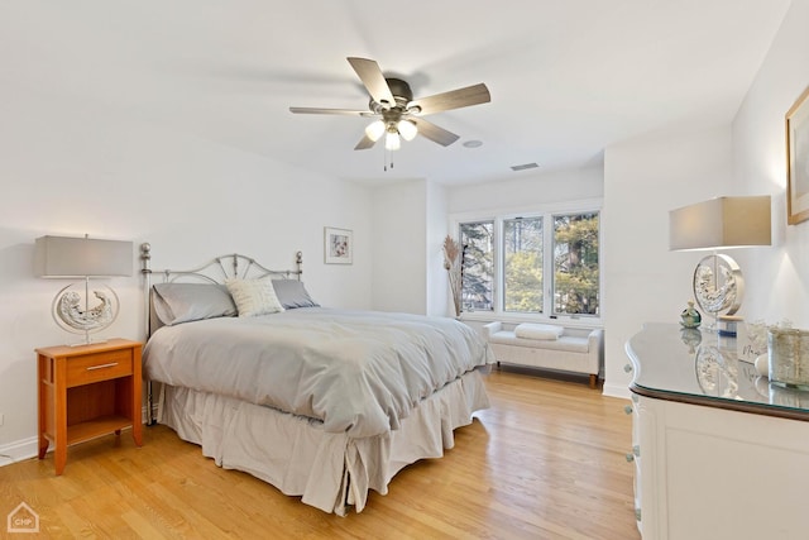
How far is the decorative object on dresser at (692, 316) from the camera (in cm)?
237.9
